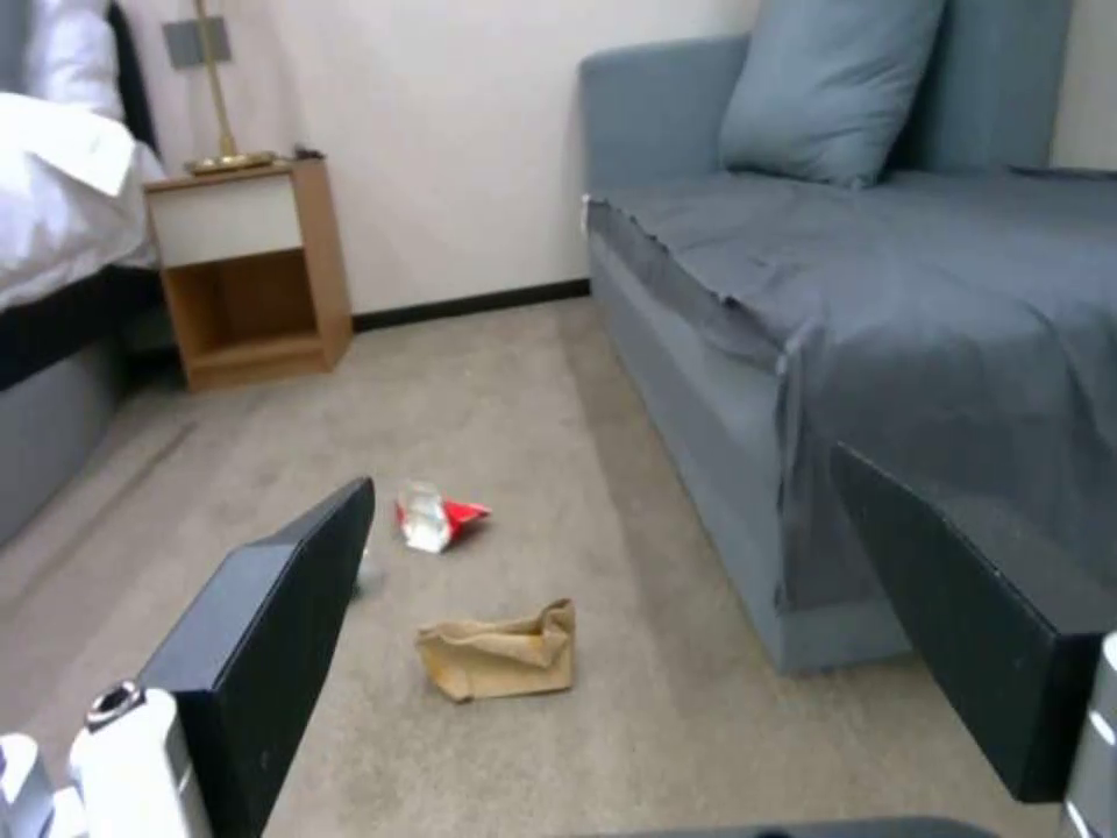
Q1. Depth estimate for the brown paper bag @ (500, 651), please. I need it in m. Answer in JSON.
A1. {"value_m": 0.643}

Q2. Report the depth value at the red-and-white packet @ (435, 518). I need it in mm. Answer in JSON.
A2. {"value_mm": 894}

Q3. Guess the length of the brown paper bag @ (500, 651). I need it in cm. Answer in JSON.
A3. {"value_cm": 17.4}

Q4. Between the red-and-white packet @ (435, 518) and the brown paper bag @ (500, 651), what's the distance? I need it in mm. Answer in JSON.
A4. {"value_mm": 291}

